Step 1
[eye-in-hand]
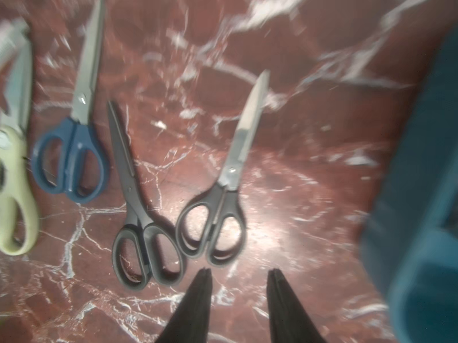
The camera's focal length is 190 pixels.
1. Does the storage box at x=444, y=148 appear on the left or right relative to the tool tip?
right
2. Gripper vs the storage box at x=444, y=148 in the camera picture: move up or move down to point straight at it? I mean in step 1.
up
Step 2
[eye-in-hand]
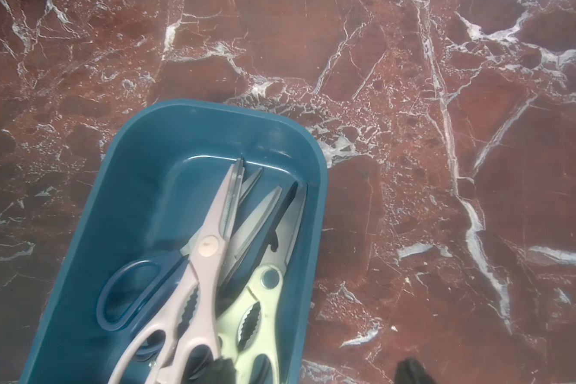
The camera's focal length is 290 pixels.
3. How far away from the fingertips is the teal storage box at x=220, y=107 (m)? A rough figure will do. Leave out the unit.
0.20
